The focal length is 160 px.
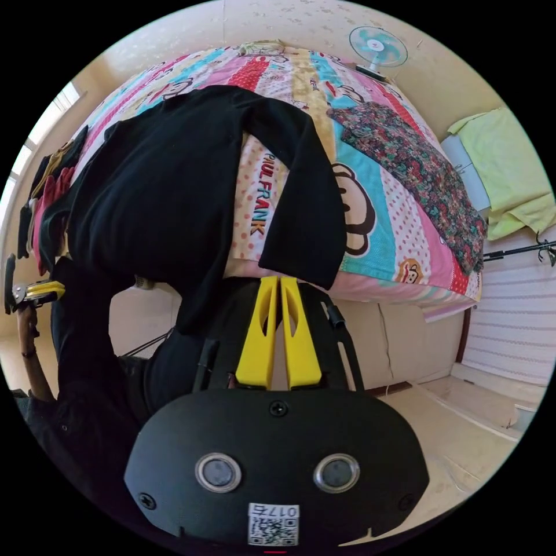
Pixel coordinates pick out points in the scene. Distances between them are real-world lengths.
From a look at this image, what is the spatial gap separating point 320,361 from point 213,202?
25.8 centimetres

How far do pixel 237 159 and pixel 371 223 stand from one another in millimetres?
267

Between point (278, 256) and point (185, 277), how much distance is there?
0.170 m

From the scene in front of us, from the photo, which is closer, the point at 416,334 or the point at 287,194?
the point at 287,194

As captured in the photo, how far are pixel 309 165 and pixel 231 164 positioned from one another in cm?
13.5

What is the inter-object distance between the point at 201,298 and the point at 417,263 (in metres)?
0.406

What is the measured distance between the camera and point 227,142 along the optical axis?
0.765ft

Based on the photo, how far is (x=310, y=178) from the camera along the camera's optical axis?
9.12 inches

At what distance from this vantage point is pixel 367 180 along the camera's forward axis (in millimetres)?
272

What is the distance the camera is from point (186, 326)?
222 mm

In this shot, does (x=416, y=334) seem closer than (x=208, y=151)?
No

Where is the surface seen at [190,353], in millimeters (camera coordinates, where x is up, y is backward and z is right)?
(-110, -224, -140)

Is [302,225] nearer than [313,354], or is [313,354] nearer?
[313,354]

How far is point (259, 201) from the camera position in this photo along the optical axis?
24.0 centimetres

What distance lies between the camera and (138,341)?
768 millimetres

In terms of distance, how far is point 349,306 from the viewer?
926 millimetres

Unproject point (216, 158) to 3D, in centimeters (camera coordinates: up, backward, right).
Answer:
(22.5, -22.8, -11.1)

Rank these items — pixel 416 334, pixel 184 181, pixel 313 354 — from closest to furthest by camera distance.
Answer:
1. pixel 313 354
2. pixel 184 181
3. pixel 416 334

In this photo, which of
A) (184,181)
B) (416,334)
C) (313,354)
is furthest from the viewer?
(416,334)

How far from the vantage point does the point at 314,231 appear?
23.6cm

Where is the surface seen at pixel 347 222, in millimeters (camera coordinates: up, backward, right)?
(105, -253, 118)

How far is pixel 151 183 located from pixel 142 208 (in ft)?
0.169

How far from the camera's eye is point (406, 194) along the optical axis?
0.280 m
